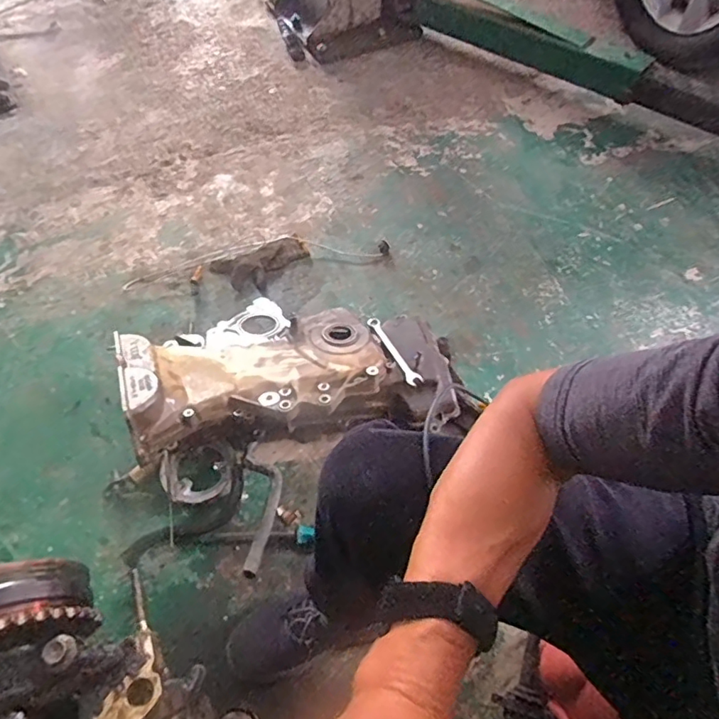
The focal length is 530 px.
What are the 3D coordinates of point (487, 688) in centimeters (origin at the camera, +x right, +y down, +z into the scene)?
(16.4, 42.1, 68.2)

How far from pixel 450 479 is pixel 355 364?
1.528 feet

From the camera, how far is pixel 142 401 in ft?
2.231

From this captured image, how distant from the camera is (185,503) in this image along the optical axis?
81.7cm

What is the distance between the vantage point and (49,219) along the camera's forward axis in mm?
1135

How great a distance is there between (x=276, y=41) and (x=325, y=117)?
1.322 feet

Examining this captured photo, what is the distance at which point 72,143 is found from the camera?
127.2cm

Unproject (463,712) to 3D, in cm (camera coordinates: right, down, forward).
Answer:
(13.2, 44.8, 67.4)

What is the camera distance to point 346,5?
1441mm

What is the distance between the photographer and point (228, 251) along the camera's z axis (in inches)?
41.88

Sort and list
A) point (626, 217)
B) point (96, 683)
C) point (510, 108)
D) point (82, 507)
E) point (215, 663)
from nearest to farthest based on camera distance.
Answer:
point (96, 683), point (215, 663), point (82, 507), point (626, 217), point (510, 108)

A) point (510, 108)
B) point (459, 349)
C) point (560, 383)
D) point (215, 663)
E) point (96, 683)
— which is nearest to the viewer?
point (96, 683)

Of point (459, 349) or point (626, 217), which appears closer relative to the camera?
point (459, 349)

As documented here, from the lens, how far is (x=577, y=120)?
4.270 feet

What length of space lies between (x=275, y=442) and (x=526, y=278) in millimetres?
594

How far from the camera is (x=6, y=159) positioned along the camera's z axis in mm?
1228

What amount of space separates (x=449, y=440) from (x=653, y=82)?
3.271 feet

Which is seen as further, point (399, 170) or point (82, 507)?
point (399, 170)

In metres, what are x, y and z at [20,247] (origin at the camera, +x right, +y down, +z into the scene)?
(-0.696, -0.230, 1.093)

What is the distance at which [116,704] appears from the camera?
0.273 m

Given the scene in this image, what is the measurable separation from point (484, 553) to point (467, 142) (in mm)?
1179

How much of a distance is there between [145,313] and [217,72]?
794 millimetres

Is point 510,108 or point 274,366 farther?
point 510,108
